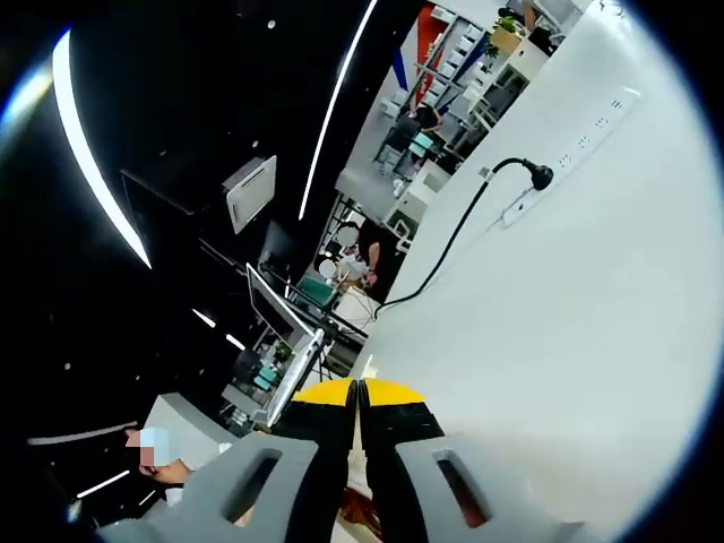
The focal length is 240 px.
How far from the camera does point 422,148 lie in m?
3.284

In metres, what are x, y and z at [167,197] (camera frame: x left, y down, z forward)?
(2.106, -0.819, 1.929)

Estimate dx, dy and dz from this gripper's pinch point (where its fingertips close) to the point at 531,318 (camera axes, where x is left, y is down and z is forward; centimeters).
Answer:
(-13.0, -1.7, 2.8)

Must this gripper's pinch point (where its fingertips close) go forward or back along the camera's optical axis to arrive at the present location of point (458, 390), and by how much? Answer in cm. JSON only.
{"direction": "forward", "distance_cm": 5.9}

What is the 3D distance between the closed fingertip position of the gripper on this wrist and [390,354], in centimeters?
28.5

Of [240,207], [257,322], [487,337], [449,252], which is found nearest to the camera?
[487,337]

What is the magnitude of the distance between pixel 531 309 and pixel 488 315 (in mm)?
59

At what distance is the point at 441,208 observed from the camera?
688mm

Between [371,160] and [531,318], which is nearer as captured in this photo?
[531,318]

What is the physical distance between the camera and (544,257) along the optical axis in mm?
173

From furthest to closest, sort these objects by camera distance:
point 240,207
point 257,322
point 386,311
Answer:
point 257,322, point 240,207, point 386,311

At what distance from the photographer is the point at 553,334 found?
0.123m

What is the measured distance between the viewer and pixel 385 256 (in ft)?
7.510

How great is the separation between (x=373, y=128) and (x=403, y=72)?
1.486 m

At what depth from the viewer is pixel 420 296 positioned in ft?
1.442

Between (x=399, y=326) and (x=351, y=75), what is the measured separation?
462.8 centimetres

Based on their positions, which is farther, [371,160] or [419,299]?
[371,160]

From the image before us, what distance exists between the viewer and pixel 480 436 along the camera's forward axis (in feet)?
0.416

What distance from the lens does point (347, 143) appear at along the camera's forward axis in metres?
4.873

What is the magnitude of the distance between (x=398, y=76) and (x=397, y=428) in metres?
5.376

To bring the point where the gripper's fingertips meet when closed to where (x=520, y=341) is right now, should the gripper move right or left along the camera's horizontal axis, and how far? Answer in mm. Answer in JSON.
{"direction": "right", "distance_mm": 119}

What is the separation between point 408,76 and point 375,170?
2299 millimetres

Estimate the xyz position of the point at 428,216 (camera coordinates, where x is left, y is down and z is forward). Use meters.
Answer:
(-0.249, -0.195, 0.811)

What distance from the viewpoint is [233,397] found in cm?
377.2

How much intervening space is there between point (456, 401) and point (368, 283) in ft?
7.325

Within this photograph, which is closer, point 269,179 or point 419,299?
point 419,299

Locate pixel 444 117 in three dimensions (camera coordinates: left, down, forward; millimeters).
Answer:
(-1525, -2744, 3403)
